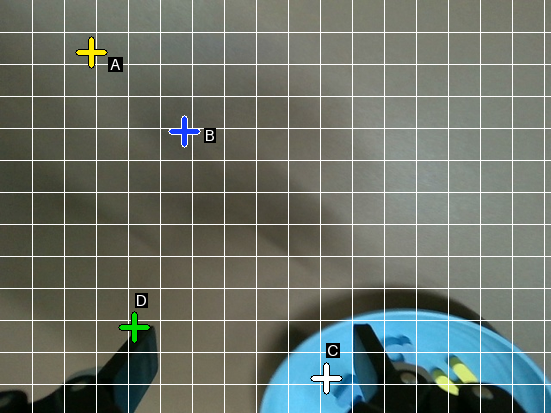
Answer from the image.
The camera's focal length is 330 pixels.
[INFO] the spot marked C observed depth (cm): 24.2
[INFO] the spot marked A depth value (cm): 21.6
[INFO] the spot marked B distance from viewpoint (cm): 22.0
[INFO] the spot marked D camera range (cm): 25.9
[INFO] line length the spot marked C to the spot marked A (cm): 27.7
